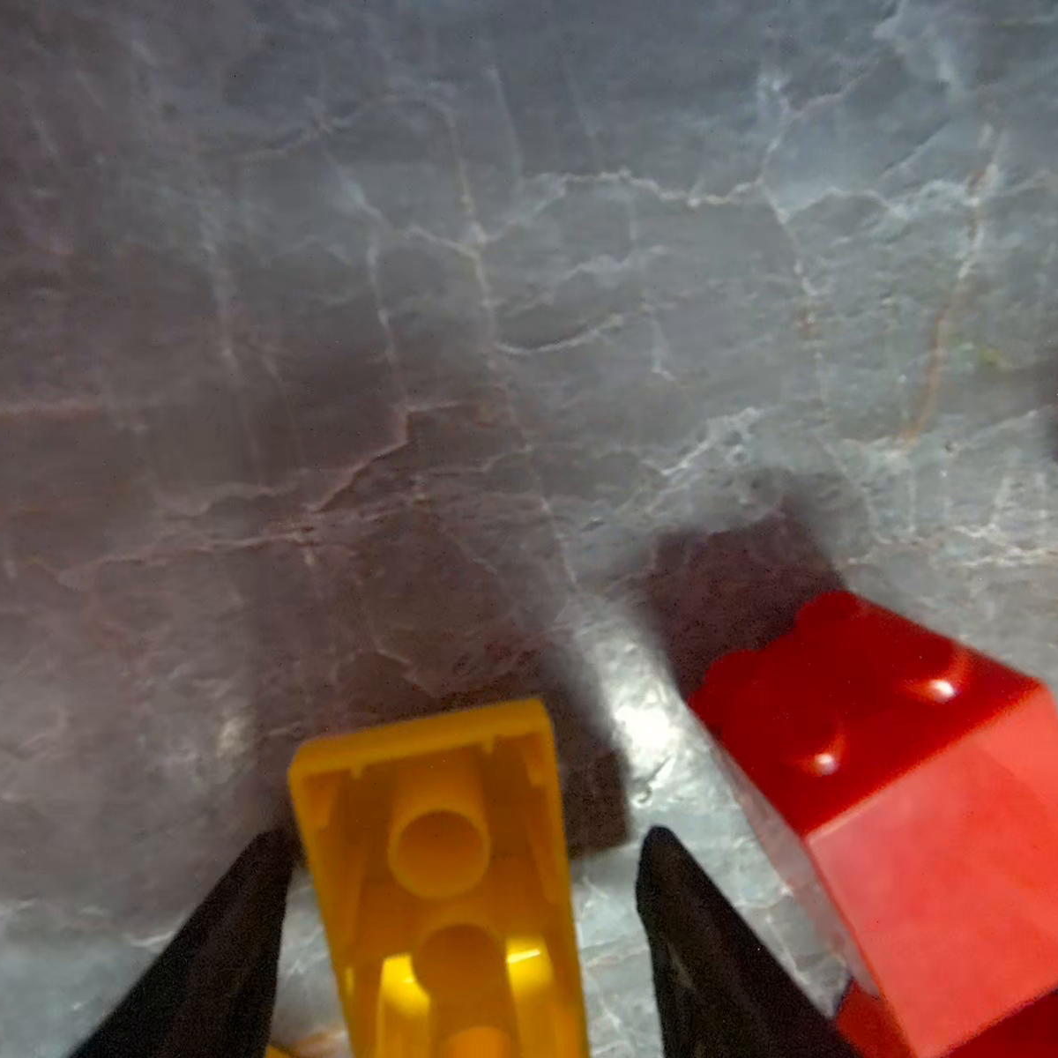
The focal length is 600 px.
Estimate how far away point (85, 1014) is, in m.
0.10
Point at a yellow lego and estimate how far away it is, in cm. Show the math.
Position in the image: (425, 802)
Edges: (321, 907), (568, 877)
Size in the image = sqrt((568 - 321)^2 + (907 - 877)^2) = 249 px
Physical size: about 3.2 cm
Depth = focal length * physical size / size in the image = 600 * 3.2 / 249 = 7.7 cm
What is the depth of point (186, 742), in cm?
9.3
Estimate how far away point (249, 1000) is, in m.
0.08
